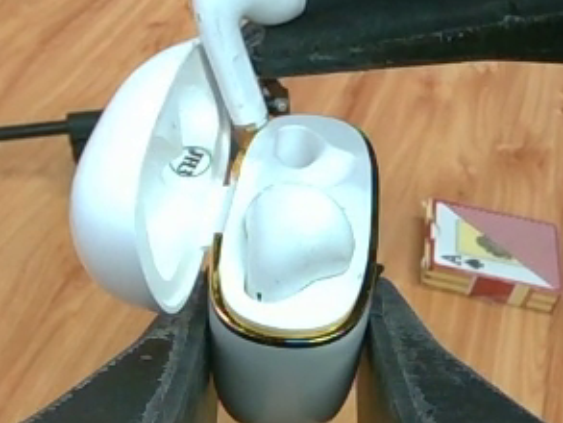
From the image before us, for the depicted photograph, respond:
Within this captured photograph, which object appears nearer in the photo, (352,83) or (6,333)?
(6,333)

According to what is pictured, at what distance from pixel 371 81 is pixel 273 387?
61.4cm

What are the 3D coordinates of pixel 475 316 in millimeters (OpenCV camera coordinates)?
(126, 68, 540)

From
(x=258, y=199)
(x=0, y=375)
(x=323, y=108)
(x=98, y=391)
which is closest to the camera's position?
(x=98, y=391)

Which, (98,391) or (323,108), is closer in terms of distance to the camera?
(98,391)

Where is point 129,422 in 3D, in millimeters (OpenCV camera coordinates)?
(-15, 21, 85)

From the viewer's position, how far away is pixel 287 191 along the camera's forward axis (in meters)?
0.12

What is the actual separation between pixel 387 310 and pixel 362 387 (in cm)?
1.2

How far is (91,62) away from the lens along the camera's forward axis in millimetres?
675

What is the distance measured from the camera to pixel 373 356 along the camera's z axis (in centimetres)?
11.1

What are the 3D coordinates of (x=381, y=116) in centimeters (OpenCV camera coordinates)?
(8.1, -7.8, 67.5)

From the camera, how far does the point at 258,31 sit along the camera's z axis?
135 mm

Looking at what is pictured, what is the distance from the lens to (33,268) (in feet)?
1.71

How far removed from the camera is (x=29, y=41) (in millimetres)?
683

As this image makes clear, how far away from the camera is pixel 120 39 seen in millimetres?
700

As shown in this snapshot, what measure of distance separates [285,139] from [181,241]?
27mm

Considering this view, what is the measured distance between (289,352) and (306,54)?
0.05 m

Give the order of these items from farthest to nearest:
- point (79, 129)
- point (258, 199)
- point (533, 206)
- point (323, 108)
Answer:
point (323, 108)
point (533, 206)
point (79, 129)
point (258, 199)

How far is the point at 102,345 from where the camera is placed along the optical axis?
0.49 metres

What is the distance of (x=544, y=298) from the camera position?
1.780ft

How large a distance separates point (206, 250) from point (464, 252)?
452 millimetres

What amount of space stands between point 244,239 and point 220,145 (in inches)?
0.88

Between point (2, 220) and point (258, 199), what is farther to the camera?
point (2, 220)
